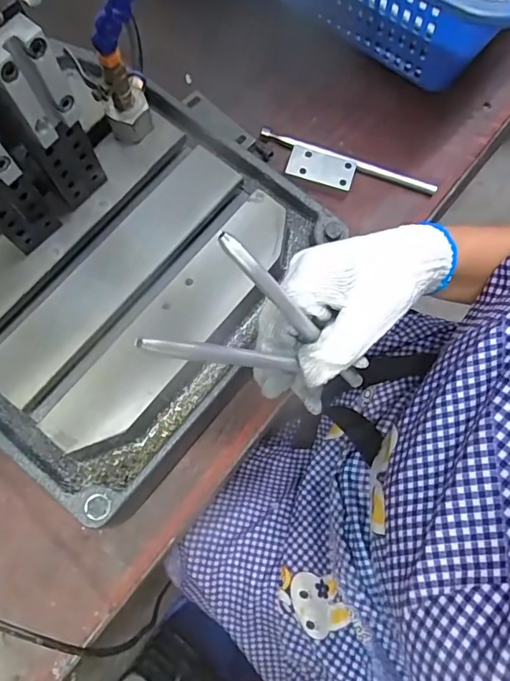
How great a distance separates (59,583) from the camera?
1.202 feet

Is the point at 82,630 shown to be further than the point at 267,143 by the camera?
No

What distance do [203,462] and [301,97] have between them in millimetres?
337

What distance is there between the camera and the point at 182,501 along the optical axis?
1.251ft

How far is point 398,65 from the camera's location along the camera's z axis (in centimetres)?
44.9

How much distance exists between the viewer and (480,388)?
0.271 m

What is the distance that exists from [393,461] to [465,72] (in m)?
0.358

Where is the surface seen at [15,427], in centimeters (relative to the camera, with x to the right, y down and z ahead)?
(-17.4, 6.3, 35.7)

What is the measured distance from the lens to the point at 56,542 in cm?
37.5

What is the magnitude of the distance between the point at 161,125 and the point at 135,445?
0.246m

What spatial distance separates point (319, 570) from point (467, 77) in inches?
17.81

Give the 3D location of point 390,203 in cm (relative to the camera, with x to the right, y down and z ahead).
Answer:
(12.2, -12.3, 44.6)

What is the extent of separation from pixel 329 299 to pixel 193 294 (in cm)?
11.7

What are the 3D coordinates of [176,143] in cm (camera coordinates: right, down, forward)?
(-6.0, -15.1, 37.7)

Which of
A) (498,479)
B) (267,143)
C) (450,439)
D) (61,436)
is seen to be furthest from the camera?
(267,143)

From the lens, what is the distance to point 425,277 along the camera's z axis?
0.291 metres

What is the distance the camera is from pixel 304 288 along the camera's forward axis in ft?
0.892

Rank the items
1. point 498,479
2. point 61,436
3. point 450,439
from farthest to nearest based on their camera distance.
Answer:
point 61,436 → point 450,439 → point 498,479

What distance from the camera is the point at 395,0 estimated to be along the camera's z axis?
0.378 meters

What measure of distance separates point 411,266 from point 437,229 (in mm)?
32

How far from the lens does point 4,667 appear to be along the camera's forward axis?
35.1 centimetres

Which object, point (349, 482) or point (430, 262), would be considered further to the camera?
point (349, 482)

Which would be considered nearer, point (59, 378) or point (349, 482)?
point (59, 378)
